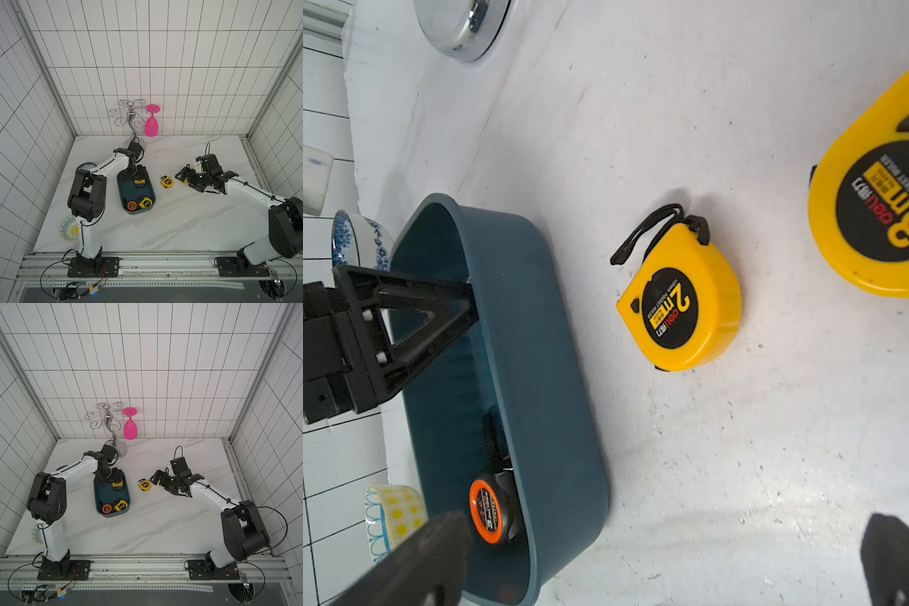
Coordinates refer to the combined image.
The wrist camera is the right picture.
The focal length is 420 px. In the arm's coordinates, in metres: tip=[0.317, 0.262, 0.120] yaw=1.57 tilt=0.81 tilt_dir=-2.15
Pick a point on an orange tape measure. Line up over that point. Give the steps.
Orange tape measure: at (488, 509)
Where the gripper would land: (832, 420)
Offset right in the picture ~ -0.239 m
Offset up in the picture ~ -0.108 m
Picture right, in the arm's axes = (cos(yaw), sin(yaw)) = (cos(1.57), sin(1.57)) = (0.001, 1.000)
Picture up, in the arm's axes = (-sin(yaw), cos(yaw)) = (-1.000, 0.001)
Move = offset right * picture right + offset up * picture up = -0.239 * (0.001, 1.000) + (-0.108) * (-1.000, 0.001) = (0.108, -0.239) m
Target = tip + move = (0.317, 0.262) + (0.108, -0.239) = (0.425, 0.023) m
Distance to move = sqrt(0.108**2 + (-0.239)**2) = 0.262 m
Already lined up (within 0.02 m)? 0.262 >= 0.02, so no
